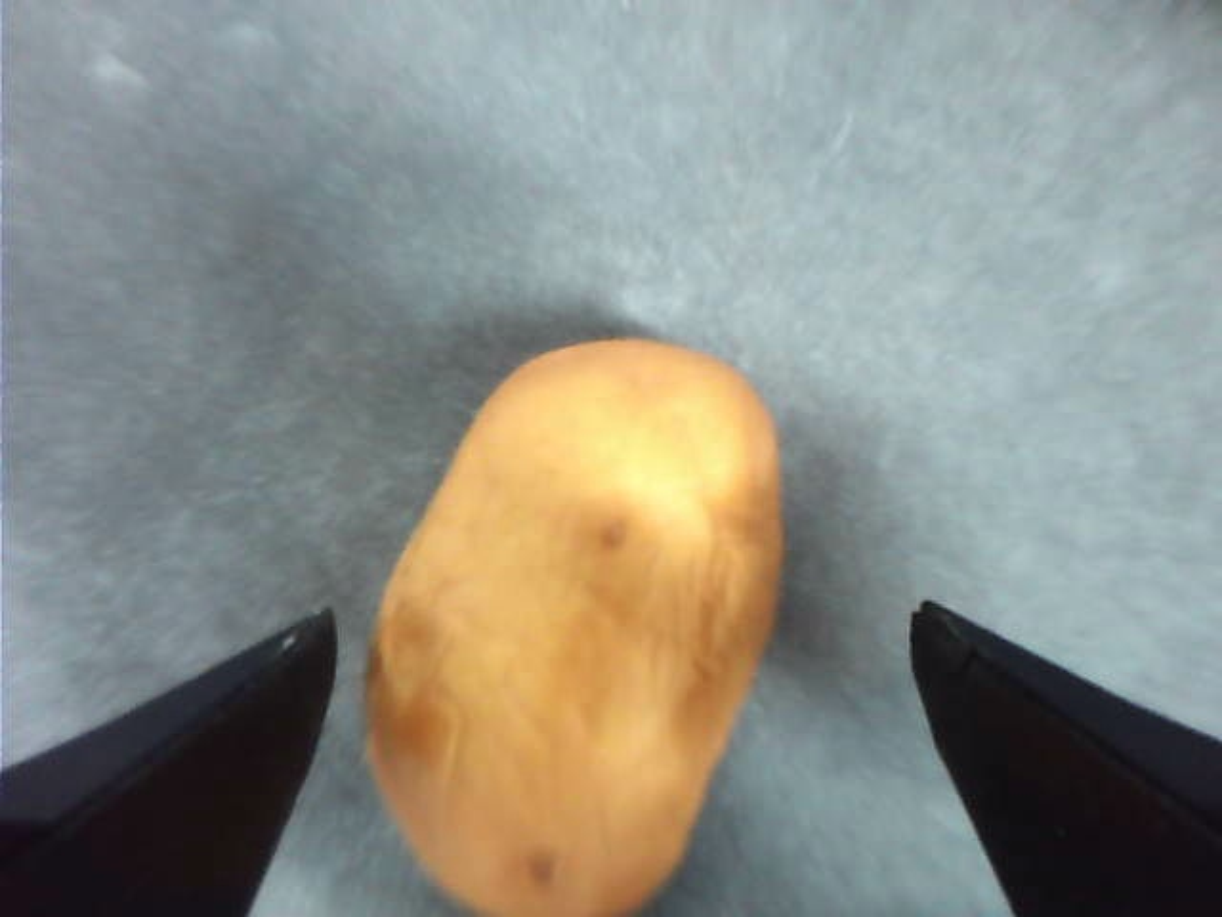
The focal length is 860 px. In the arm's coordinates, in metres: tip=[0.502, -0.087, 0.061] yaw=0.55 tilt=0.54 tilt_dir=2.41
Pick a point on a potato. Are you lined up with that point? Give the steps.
Potato: pixel (575, 619)
Where the gripper would land: (624, 635)
Offset right in the image ≈ -0.004 m
Offset up in the image ≈ 0.003 m
Image right, in the arm's axes = (cos(yaw), sin(yaw)) = (cos(0.55), sin(0.55)) = (0.853, 0.523)
Image up, in the arm's axes = (-sin(yaw), cos(yaw)) = (-0.523, 0.853)
Move = offset right * image right + offset up * image up = -0.004 * (0.853, 0.523) + 0.003 * (-0.523, 0.853) = (-0.005, 0.000) m
New position = tip + move = (0.502, -0.087) + (-0.005, 0.000) = (0.497, -0.087) m
Distance to move = sqrt((-0.005)^2 + 0.000^2) = 0.005 m
Lined up (within 0.02 m)? 0.005 < 0.02, so yes
